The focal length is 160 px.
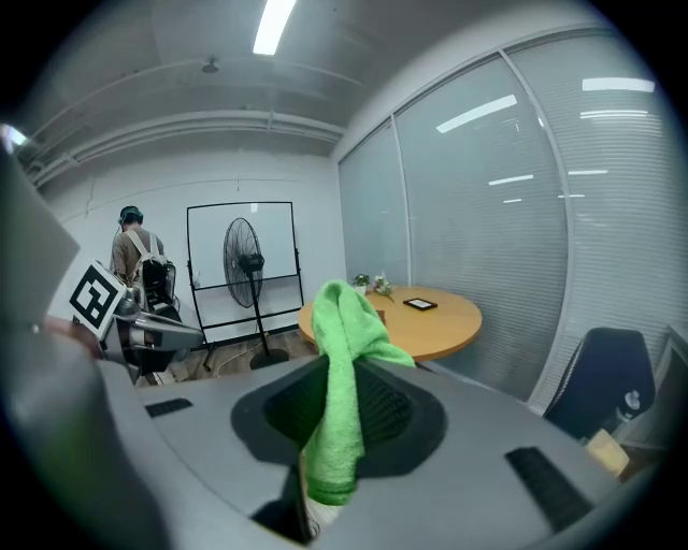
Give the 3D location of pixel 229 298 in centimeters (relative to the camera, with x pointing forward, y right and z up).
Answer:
(173.0, -142.5, -26.3)

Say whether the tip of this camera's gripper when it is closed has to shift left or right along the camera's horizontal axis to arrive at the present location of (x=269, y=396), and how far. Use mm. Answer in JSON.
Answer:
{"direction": "left", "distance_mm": 23}

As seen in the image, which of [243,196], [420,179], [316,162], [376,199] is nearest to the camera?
[420,179]

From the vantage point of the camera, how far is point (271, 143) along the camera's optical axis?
1.863m

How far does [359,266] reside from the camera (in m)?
2.014

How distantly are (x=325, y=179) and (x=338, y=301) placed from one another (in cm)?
261.6

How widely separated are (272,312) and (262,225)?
1.086 meters

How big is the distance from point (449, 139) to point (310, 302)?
59.48 inches

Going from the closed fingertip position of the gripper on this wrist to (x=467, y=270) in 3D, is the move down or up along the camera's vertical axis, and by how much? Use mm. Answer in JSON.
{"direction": "up", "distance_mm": 96}

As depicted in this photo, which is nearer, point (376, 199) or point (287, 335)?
point (376, 199)

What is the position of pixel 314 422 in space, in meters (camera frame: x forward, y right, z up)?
(0.084, -0.021, -0.095)

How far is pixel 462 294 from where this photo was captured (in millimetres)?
974

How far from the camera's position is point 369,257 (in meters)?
1.818

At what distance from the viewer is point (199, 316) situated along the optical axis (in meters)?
1.414

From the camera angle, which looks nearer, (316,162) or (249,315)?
(249,315)

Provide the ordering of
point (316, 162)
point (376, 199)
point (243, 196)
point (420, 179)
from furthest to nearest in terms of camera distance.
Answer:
1. point (316, 162)
2. point (243, 196)
3. point (376, 199)
4. point (420, 179)

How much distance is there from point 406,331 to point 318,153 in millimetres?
2801

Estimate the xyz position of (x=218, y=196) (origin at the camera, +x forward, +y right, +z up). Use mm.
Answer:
(1630, -1621, 1029)

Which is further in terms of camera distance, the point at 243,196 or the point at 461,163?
the point at 243,196

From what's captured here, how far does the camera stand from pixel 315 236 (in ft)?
7.159

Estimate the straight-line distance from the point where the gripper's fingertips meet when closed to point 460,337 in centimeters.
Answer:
57.6

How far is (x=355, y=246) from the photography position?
80.38 inches

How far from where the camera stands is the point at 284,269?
1.847 m

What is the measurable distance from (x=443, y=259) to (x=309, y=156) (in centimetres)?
240.4

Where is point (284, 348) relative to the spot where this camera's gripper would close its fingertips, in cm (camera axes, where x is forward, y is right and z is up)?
(165.7, -72.3, -80.1)

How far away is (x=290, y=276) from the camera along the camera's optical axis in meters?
1.891

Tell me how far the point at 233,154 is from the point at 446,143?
8.200ft
